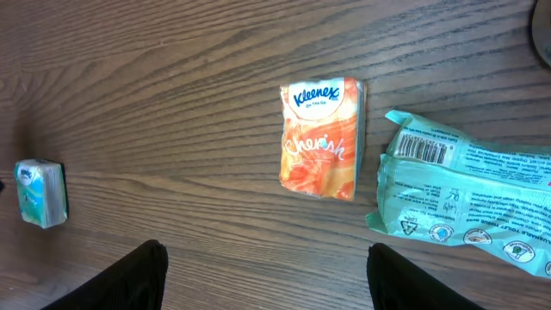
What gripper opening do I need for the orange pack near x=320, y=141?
5.3 centimetres.
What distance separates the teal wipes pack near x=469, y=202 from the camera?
15.1 centimetres.
